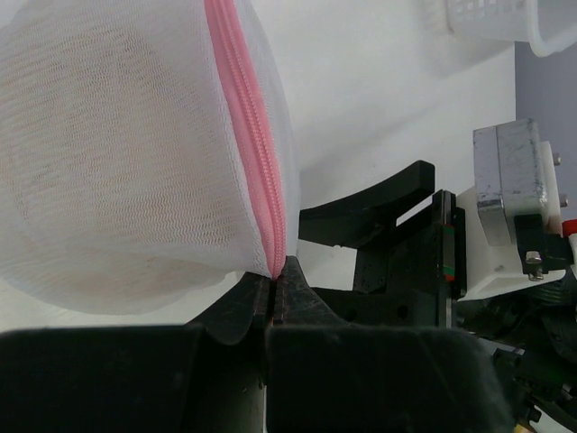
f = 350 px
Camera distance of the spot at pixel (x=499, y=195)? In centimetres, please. Roughly 13.1 cm from the viewpoint.
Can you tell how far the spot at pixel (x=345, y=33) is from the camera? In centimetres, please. About 32.5 cm from the camera.
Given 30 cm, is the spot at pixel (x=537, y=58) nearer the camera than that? No.
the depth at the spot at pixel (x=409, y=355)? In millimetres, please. I'd estimate 32 mm.
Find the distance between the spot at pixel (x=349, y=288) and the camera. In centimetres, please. Approximately 39.7 cm.
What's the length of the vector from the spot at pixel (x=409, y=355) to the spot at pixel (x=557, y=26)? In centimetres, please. I get 47.7 cm.
